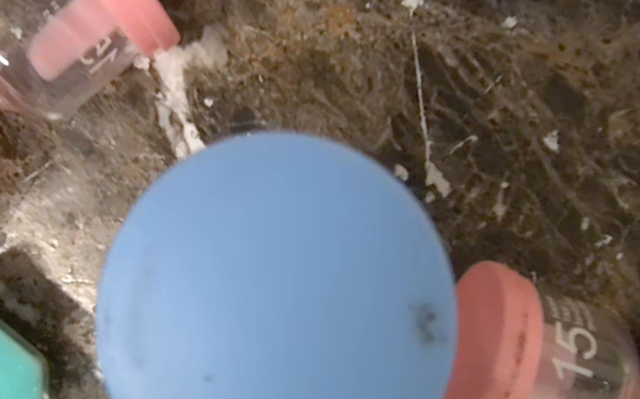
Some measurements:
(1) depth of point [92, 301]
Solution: 15.7 centimeters.
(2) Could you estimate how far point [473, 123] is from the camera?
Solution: 16.8 centimeters.
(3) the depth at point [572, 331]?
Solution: 13.4 centimeters.
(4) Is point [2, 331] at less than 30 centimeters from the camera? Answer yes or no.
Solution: Yes.
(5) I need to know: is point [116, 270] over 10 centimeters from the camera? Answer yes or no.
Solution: No.
